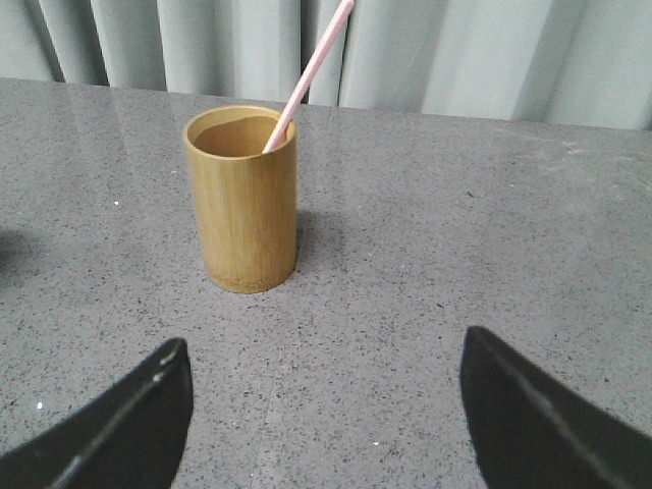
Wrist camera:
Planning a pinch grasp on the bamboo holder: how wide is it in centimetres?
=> ~7 cm
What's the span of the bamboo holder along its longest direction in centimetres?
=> ~15 cm
